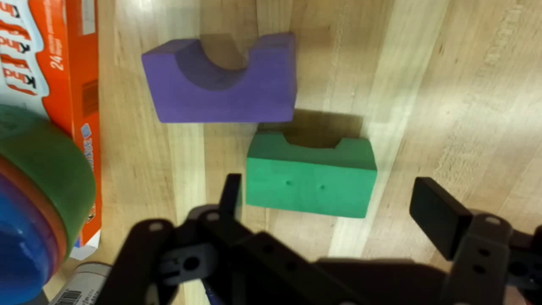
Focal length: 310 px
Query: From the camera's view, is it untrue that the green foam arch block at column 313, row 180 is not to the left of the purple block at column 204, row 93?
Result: No
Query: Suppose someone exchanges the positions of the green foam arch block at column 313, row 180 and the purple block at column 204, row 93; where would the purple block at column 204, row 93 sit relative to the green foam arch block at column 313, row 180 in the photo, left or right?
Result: Right
